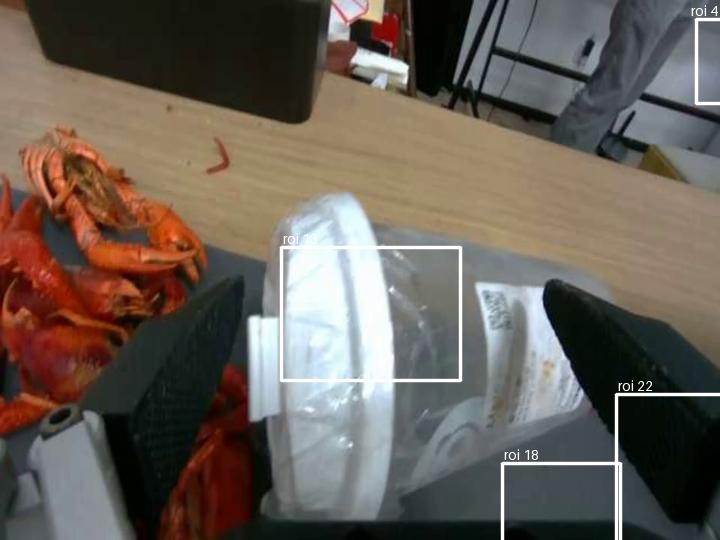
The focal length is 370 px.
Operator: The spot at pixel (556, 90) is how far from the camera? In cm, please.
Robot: 210.8 centimeters
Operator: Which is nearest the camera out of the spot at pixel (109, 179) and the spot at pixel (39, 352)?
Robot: the spot at pixel (39, 352)
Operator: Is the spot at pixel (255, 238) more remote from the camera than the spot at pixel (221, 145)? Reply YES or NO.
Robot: NO
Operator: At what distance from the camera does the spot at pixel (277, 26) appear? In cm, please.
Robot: 27.5 centimeters
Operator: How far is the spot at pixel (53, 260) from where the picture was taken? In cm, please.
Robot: 15.1 centimeters
